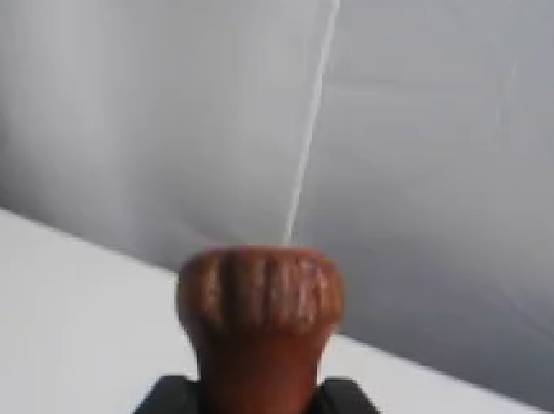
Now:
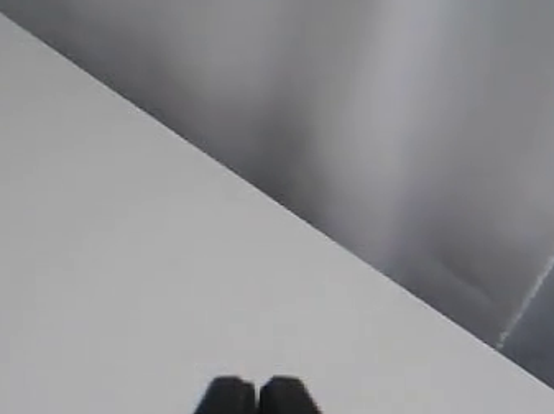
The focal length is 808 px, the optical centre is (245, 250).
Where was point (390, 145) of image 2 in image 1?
[94, 109]
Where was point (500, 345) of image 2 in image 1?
hidden
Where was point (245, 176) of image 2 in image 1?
out of view
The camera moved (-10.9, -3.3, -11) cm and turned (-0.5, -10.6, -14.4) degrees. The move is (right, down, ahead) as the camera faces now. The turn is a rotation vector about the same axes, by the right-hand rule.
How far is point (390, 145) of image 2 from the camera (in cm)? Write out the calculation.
In image 1: (94, 109)
Lens distortion: small
Without the rotation = (94, 109) rotated by (0.5, 10.6, 14.4) degrees = (284, 89)
Parallax in x = 284 - 390 = -106 px
Pixels from centre = 284 - 245 = 39 px
Depth = (focal length · move right - pixels from centre · move ahead) / parallax = (808 · (-10.9) - 39 · (-11)) / (-106) = (-8807.2 - (-429)) / (-106) = -8378.2 / (-106) = 79.0 cm
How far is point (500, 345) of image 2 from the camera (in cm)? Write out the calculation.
In image 1: hidden, so can't triangulate
Estimated depth ≈ 80.9 cm
